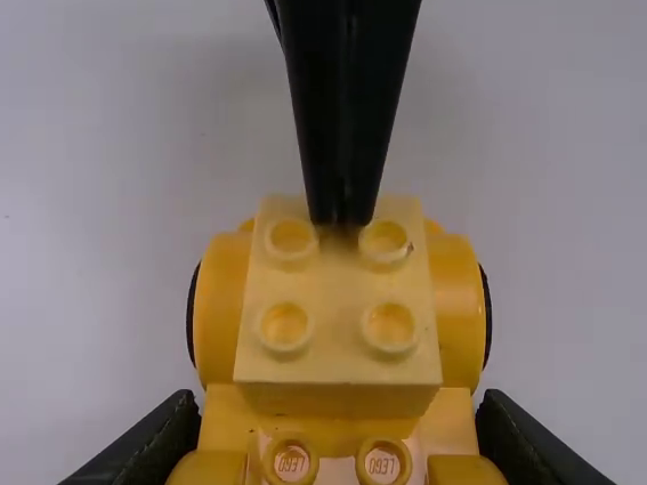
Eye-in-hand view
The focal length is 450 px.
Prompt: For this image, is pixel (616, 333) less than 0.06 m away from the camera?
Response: No

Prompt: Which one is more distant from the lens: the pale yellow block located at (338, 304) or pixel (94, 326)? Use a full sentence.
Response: Ranking the pale yellow block located at (338, 304) and pixel (94, 326) by depth, the farther comes out as pixel (94, 326).

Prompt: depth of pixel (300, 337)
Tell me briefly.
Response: The camera sees pixel (300, 337) at a depth of 7.1 cm.

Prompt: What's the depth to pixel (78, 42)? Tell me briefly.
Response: Pixel (78, 42) is at a depth of 18.2 cm.

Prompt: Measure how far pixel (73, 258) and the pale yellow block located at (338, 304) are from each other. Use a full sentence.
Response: Pixel (73, 258) and the pale yellow block located at (338, 304) are 8.9 cm apart.

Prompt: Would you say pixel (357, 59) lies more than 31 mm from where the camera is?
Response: Yes

